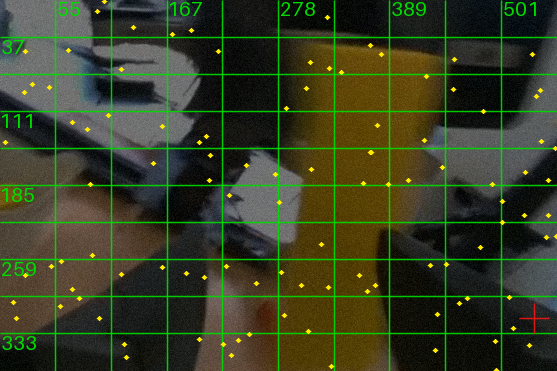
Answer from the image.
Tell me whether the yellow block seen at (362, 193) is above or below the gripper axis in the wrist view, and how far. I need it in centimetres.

up: 0.8

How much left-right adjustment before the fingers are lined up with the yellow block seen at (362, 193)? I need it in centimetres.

right: 2.1

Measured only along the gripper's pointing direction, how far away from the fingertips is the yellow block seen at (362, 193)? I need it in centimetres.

1.5

